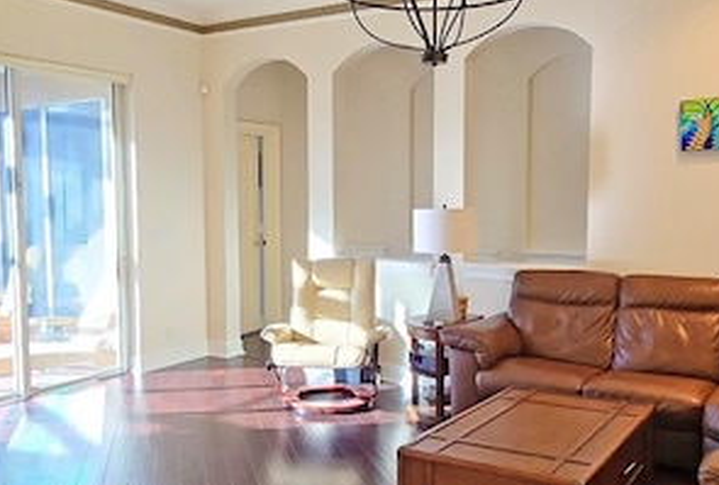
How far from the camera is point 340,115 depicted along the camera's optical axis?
6198mm

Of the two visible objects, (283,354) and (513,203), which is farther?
(513,203)

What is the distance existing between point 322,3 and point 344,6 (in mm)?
186

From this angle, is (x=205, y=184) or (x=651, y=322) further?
(x=205, y=184)

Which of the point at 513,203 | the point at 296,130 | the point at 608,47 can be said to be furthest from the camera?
the point at 296,130

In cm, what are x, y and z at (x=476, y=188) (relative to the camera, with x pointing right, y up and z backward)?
(98, 45, -642)

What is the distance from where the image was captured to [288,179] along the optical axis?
811 cm

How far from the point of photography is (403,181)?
7.15m

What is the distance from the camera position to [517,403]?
11.8 feet

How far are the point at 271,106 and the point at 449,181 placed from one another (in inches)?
114

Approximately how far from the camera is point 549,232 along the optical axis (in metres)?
6.33

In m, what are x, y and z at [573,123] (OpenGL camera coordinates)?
(1.73, 0.96, -6.19)

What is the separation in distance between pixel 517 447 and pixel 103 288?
4062 mm

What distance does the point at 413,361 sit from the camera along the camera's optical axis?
5.07 meters

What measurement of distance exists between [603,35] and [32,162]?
3964 mm

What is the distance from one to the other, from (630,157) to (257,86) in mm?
4004

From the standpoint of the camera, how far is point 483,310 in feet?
18.1

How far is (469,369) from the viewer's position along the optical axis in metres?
4.54

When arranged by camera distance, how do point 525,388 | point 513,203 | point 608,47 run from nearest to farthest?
point 525,388 < point 608,47 < point 513,203

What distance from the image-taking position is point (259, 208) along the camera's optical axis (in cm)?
788

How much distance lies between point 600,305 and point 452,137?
5.34ft

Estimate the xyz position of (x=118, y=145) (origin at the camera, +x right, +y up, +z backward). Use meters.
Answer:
(-1.88, 0.76, -5.99)

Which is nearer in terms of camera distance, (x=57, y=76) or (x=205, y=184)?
(x=57, y=76)
